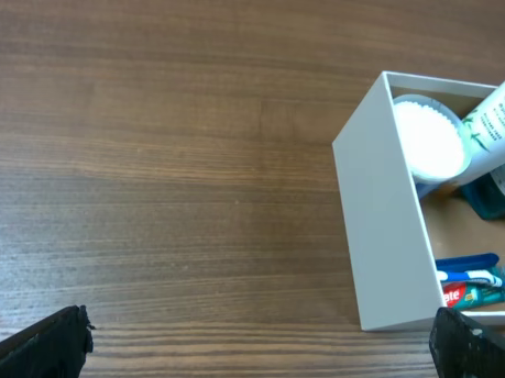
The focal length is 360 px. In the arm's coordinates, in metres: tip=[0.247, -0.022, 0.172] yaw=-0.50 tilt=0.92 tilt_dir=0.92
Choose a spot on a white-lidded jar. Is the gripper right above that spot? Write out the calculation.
White-lidded jar: at (435, 143)
Spot straight below the gripper: (207, 353)
Gap right in the picture ≈ 0.165 m
Gap up in the picture ≈ 0.155 m
Picture right, in the arm's axes = (cos(yaw), sin(yaw)) = (cos(-0.50), sin(-0.50)) = (0.878, -0.479)
Picture up, in the arm's axes = (-sin(yaw), cos(yaw)) = (0.479, 0.878)
Move = gap right × picture right + gap up × picture up = 0.165 × (0.878, -0.479) + 0.155 × (0.479, 0.878) = (0.219, 0.057) m
Target = tip + move = (0.247, -0.022) + (0.219, 0.057) = (0.466, 0.035) m
Distance to move = √(0.219² + 0.057²) = 0.226 m
Lined up (within 0.02 m)? 0.226 ≥ 0.02, so no
